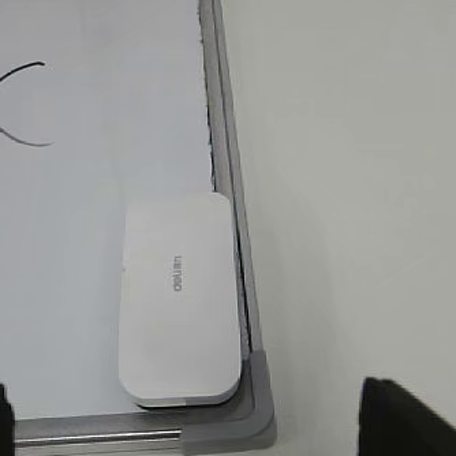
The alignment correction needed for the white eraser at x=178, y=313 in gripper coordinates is 0.1 cm to the right and 8.1 cm down.
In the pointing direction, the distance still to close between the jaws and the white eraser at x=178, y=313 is 20.8 cm.
